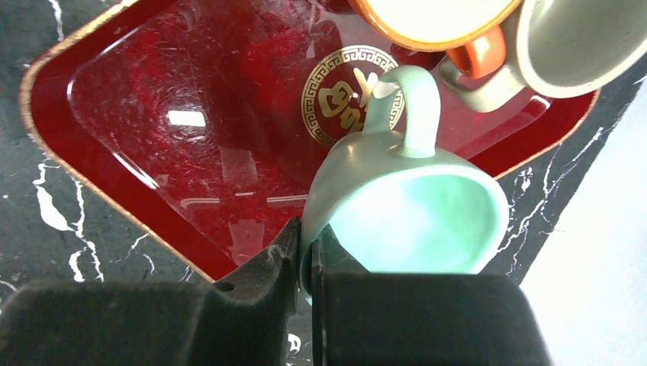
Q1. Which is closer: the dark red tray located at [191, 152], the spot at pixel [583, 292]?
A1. The dark red tray located at [191, 152].

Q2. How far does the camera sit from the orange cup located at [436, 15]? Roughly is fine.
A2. 4 inches.

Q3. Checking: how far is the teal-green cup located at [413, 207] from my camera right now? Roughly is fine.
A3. 7 inches.

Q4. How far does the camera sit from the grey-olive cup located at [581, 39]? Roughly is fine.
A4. 6 inches.

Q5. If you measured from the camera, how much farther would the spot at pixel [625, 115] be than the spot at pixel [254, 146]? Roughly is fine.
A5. 2 inches.

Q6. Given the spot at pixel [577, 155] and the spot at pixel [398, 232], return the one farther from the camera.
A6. The spot at pixel [577, 155].

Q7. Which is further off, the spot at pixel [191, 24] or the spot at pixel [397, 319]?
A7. The spot at pixel [191, 24].

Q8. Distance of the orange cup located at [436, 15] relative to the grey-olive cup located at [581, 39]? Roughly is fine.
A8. 3 inches.

